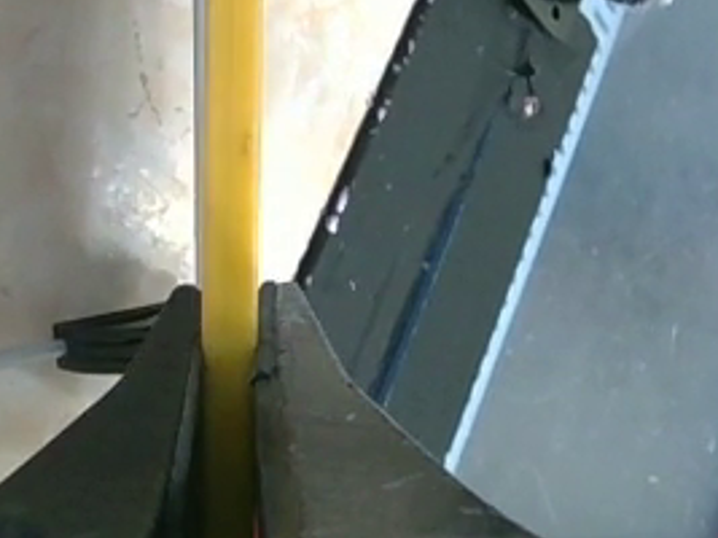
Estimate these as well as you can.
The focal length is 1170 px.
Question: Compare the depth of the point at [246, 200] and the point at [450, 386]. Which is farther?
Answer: the point at [450, 386]

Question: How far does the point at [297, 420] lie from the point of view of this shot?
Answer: approx. 0.099 metres

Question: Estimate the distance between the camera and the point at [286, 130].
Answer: approx. 0.389 metres

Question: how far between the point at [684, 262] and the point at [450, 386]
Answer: approx. 0.220 metres

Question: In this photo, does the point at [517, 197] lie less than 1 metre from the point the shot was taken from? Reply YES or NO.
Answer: YES

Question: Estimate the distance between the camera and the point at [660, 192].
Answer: approx. 0.610 metres

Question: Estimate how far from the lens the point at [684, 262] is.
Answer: approx. 0.644 metres

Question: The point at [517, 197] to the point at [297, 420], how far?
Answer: approx. 0.411 metres

